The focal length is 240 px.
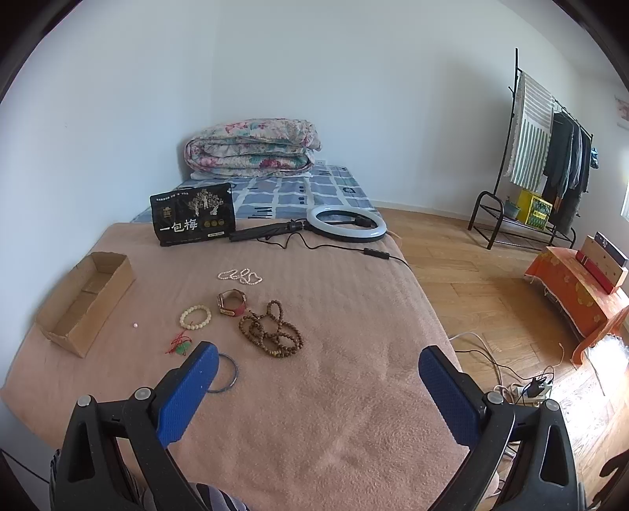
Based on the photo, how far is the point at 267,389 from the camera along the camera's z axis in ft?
1.01

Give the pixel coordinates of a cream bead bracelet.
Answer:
(195,317)

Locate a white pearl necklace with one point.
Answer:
[241,276]

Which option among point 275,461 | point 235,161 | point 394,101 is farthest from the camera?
point 394,101

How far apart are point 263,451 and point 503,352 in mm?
995

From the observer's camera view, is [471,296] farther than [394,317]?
Yes

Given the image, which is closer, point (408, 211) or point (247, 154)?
point (247, 154)

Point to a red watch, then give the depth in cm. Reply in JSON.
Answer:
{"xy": [232, 302], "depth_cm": 44.2}

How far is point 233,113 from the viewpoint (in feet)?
4.46

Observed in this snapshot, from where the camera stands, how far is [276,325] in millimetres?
404

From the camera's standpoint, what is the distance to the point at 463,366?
27.89 inches

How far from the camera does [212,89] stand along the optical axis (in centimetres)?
122.5

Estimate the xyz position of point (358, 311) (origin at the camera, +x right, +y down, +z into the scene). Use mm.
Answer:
(79, 72, 449)

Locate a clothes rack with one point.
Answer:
(547, 157)

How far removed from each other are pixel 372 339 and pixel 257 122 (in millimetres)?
1211

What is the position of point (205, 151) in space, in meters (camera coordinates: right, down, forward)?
(-0.599, -0.659, 1.087)

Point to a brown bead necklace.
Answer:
(271, 330)

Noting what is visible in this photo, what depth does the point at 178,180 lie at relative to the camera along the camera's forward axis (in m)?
1.13

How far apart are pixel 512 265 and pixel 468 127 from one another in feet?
3.77

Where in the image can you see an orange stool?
(578, 291)

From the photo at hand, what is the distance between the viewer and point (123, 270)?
1.342 ft

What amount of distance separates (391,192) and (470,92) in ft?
3.86

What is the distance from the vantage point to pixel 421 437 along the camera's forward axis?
253mm
